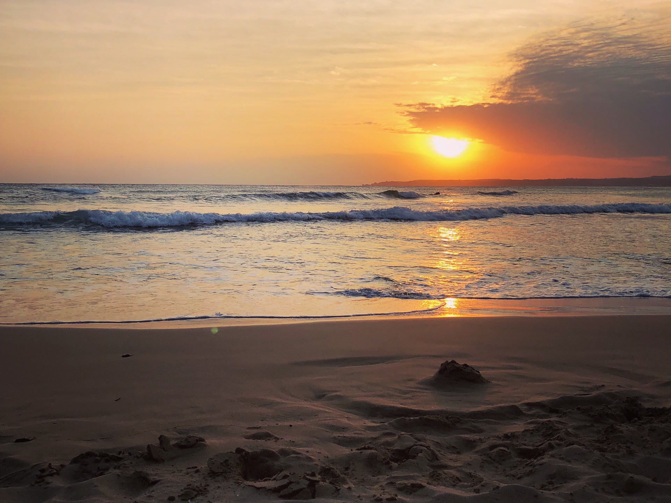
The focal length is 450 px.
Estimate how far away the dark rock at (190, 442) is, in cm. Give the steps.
Edge pixels: (172, 445), (204, 440)
True size ≈ 18.8 cm
Size in pixels = sqrt((204 - 172)^2 + (445 - 440)^2) = 32 px
Distance from the camera = focal length * true size / size in pixels = 450 * 18.8 / 32 = 264.4 cm
